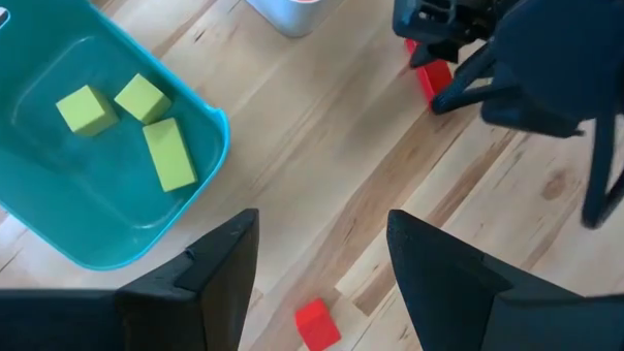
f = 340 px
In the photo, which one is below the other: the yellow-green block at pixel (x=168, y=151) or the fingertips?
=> the fingertips
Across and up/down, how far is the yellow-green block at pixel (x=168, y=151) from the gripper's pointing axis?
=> left: 0.124 m, down: 0.030 m
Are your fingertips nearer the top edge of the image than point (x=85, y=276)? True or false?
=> true
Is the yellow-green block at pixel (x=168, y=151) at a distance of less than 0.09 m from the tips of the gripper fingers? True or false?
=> false
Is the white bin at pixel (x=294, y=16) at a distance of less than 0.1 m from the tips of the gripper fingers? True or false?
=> false
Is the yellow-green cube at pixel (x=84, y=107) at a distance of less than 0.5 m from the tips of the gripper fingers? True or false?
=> true
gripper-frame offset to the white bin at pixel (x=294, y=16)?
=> left: 0.014 m, up: 0.079 m, forward: 0.203 m
